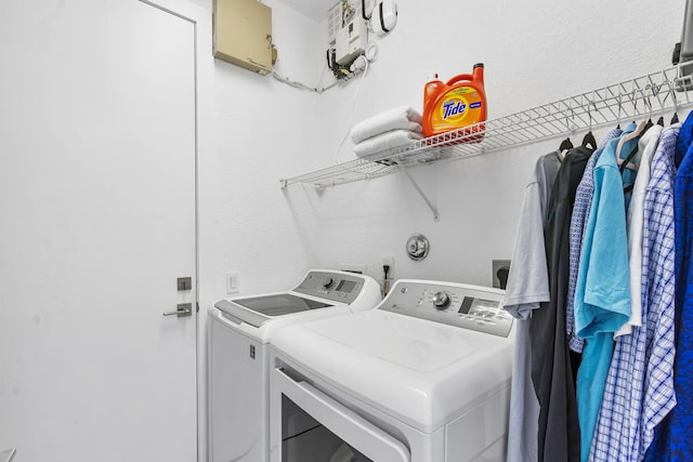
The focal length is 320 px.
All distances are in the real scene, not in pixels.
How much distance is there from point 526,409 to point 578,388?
0.54 ft

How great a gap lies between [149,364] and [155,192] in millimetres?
876

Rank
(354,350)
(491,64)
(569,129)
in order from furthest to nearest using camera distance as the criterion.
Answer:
(491,64) → (569,129) → (354,350)

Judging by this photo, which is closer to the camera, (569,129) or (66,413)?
(569,129)

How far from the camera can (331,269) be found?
214 cm

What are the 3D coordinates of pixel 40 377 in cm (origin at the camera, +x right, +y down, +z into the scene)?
(-132, 63, 138)

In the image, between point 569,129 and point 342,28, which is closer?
point 569,129

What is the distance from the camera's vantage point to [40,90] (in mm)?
1415

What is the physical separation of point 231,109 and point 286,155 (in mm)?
435

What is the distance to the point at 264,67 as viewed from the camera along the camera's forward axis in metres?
2.00

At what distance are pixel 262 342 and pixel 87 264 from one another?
3.15ft

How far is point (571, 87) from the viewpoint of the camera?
3.92 feet

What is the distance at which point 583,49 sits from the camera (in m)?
1.17

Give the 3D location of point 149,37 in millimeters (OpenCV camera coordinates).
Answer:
(-1020, -1006, 1671)

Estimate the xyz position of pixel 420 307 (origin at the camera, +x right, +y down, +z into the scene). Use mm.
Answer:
(314, 325, 1362)

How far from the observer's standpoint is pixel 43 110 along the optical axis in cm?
142

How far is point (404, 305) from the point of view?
143 cm

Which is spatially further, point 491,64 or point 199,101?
point 199,101

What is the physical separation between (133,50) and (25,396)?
5.44ft

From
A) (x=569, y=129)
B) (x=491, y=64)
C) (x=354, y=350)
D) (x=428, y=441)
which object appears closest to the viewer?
(x=428, y=441)

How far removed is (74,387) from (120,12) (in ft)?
5.92

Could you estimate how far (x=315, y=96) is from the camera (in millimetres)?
2350

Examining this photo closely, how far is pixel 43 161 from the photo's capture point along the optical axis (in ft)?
4.63
